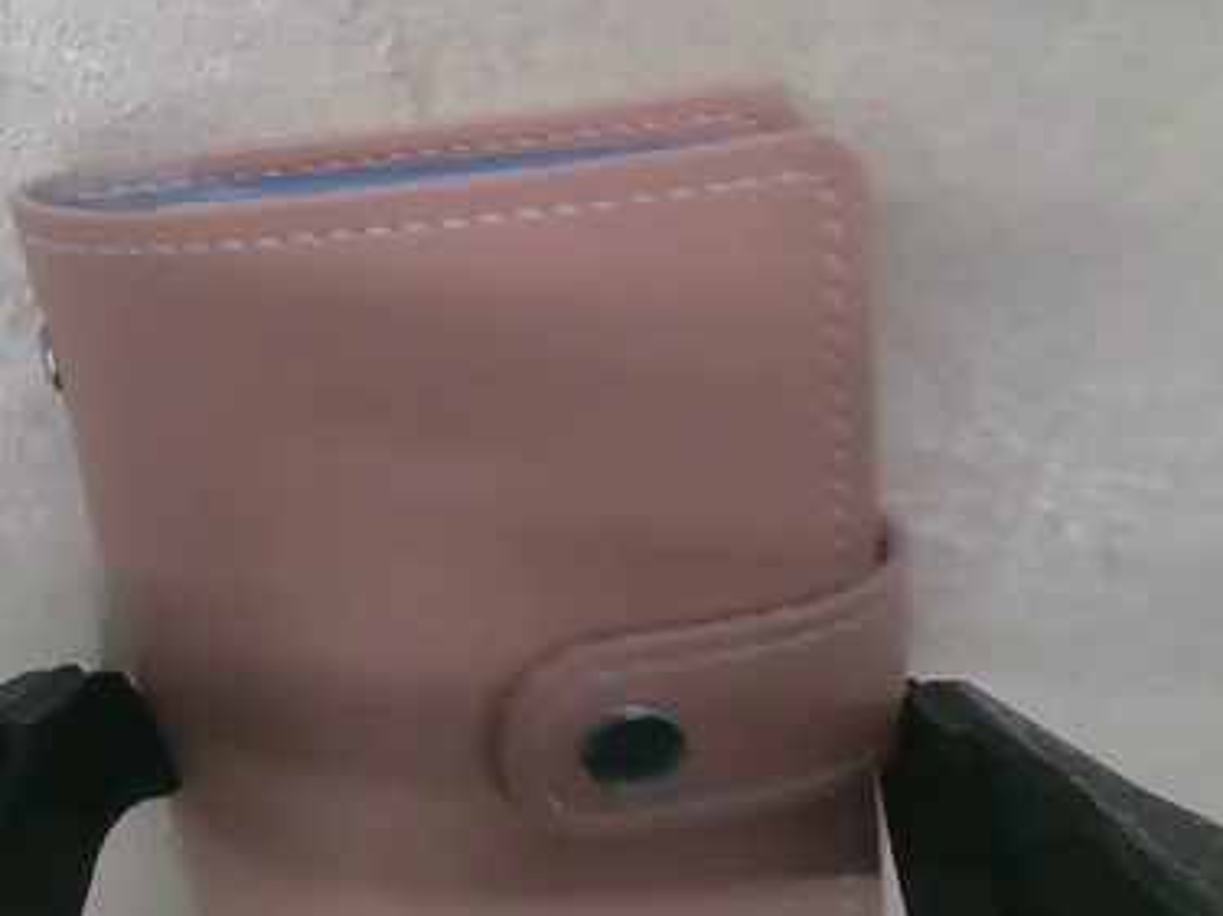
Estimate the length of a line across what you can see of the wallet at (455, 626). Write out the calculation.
True size: about 7.9 cm
Edge pixels: (119, 667), (902, 574)
Size in the image = sqrt((902 - 119)^2 + (667 - 574)^2) = 789 px
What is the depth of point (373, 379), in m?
0.122
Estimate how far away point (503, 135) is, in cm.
13.6
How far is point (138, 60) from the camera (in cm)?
13.2
